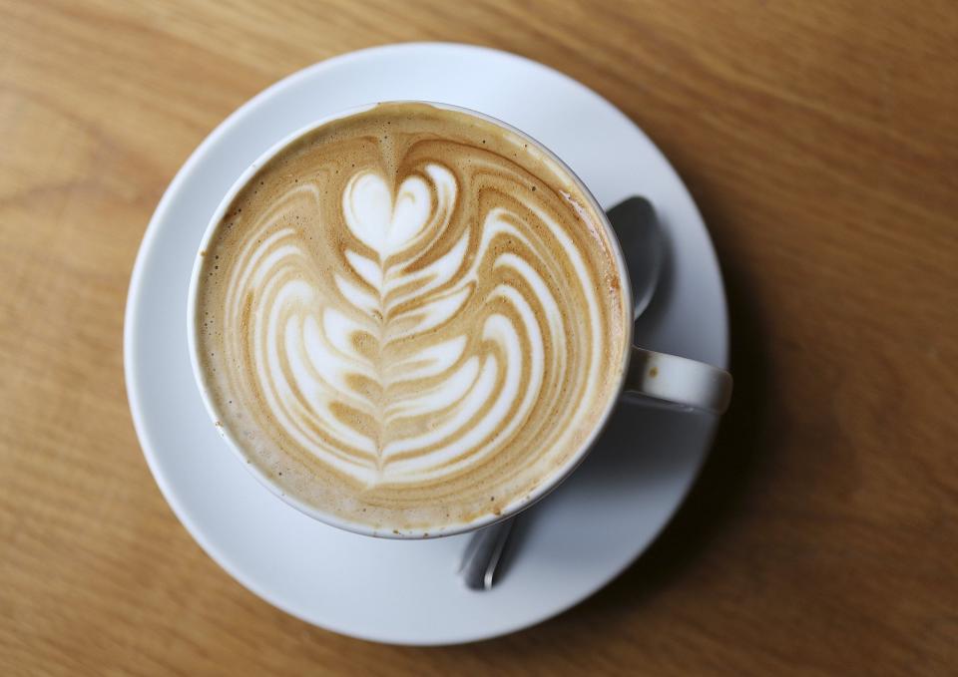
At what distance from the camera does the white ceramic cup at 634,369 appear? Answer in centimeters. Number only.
29.3
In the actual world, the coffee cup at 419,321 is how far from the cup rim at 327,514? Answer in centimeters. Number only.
5.0
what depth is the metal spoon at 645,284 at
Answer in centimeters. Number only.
33.2
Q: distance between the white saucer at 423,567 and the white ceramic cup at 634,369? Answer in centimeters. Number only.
8.3
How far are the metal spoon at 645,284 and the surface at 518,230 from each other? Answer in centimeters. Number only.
4.5
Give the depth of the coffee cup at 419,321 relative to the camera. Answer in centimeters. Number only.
30.2
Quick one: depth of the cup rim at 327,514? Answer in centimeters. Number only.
29.1
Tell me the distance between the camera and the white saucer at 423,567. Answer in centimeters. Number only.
33.2
